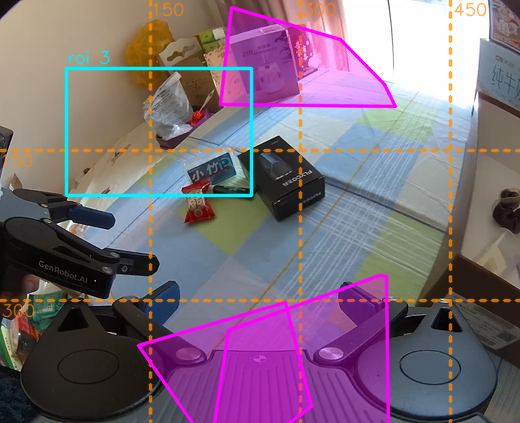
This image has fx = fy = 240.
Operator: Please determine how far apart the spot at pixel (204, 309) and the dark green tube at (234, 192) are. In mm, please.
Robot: 185 millimetres
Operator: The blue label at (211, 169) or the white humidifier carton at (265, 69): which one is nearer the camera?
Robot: The blue label
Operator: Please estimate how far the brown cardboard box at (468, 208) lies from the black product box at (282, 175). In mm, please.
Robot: 230 millimetres
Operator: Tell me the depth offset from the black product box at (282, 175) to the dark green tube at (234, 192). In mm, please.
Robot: 57 millimetres
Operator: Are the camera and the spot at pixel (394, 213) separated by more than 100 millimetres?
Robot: Yep
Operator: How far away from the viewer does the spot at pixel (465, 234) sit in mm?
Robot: 125 millimetres
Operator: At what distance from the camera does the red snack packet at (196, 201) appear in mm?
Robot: 358 millimetres
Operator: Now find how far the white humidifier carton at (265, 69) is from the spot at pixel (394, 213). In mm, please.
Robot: 430 millimetres
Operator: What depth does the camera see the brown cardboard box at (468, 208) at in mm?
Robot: 135 millimetres
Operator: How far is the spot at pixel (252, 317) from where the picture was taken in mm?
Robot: 255 millimetres
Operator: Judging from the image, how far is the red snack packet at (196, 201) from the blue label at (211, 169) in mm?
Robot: 63 millimetres
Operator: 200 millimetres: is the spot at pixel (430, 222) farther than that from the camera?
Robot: Yep
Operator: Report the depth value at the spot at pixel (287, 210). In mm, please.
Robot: 316 millimetres
